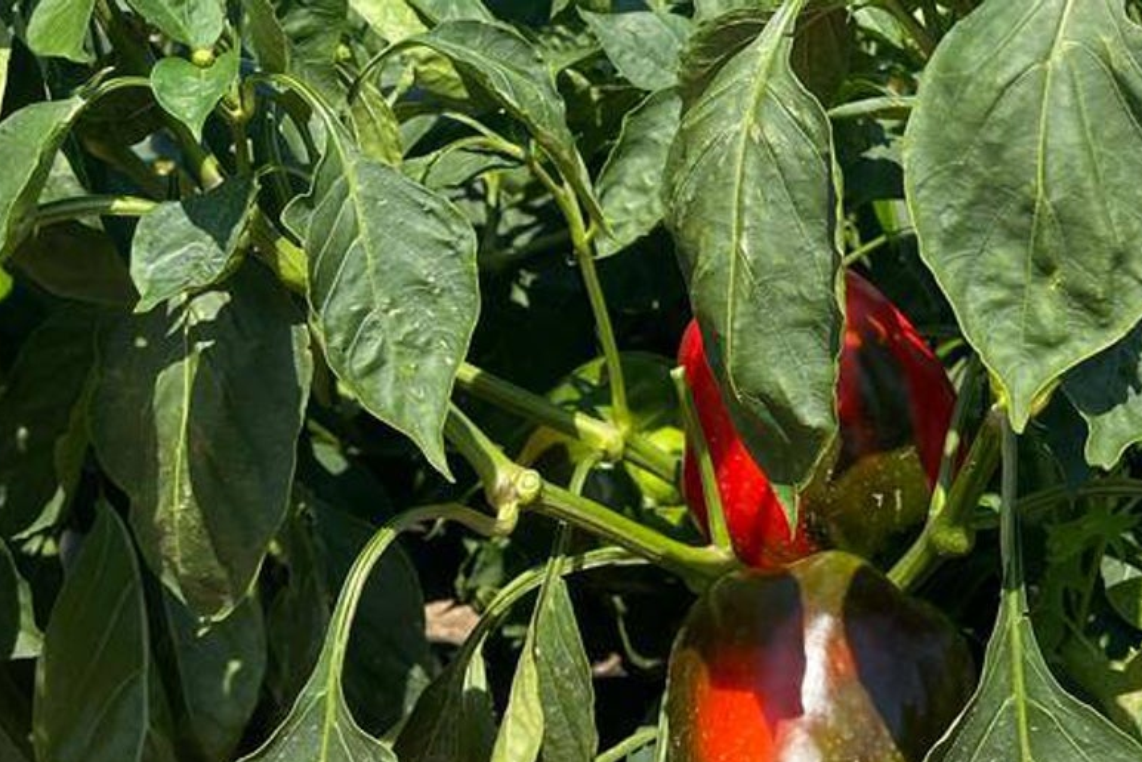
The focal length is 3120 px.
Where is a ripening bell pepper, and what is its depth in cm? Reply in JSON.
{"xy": [806, 727], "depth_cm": 79.8}
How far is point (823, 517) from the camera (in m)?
0.838
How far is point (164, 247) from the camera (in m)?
0.732
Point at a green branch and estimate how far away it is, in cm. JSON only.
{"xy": [953, 509], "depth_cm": 81.6}
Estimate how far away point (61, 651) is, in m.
0.879
